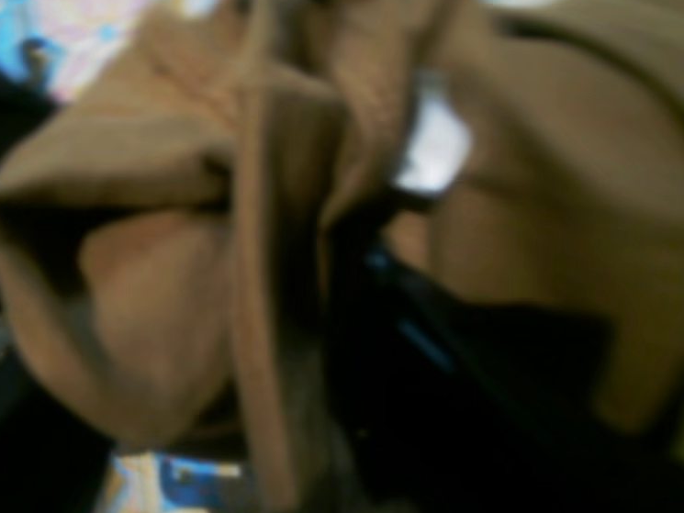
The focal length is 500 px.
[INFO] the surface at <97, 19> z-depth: 0.186 meters
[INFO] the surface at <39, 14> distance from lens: 0.189 meters
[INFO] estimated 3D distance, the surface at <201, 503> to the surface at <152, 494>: 0.021 meters
